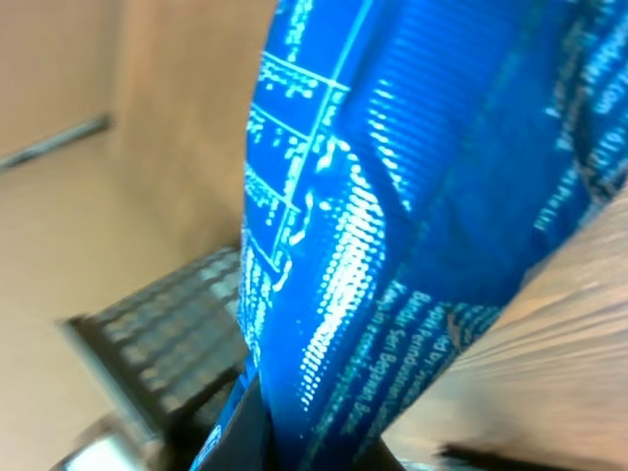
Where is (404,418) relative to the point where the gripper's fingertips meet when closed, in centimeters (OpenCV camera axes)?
(13.6, 23.4, 53.2)

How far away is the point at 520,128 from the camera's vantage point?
69 mm

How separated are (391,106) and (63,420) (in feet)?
3.017

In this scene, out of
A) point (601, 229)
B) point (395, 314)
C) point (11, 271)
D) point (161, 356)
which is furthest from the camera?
point (11, 271)

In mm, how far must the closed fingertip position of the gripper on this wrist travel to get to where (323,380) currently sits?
30

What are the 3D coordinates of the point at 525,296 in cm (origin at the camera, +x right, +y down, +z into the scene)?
(17.9, 5.2, 36.4)

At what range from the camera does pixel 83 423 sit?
78.3cm

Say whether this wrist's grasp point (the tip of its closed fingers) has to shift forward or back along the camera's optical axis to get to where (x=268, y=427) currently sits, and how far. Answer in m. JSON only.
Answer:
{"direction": "back", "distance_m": 0.027}

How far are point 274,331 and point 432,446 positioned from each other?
25.24 inches

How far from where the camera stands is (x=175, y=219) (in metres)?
0.829

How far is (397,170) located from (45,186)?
966mm

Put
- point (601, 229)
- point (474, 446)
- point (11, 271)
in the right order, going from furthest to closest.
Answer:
point (11, 271) > point (474, 446) > point (601, 229)

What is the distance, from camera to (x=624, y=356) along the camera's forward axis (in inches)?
12.99

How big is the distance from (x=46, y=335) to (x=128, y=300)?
39.6 cm

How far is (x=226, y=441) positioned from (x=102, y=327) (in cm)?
47.8

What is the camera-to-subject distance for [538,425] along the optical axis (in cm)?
44.0

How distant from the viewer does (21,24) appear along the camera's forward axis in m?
0.496

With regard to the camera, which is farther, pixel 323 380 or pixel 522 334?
pixel 522 334

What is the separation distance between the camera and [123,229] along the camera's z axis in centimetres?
90.9

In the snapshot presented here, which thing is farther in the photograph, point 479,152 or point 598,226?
point 598,226

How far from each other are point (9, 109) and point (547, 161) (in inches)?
30.55

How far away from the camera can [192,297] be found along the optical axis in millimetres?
559

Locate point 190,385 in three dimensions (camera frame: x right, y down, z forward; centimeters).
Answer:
(-14.3, 17.3, 48.7)

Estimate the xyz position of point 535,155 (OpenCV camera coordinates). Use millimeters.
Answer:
(36, -13, 70)

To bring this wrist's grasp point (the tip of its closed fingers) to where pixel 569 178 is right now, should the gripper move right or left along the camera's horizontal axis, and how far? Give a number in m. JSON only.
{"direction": "right", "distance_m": 0.045}

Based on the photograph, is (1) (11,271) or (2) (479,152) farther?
(1) (11,271)

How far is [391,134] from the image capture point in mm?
68
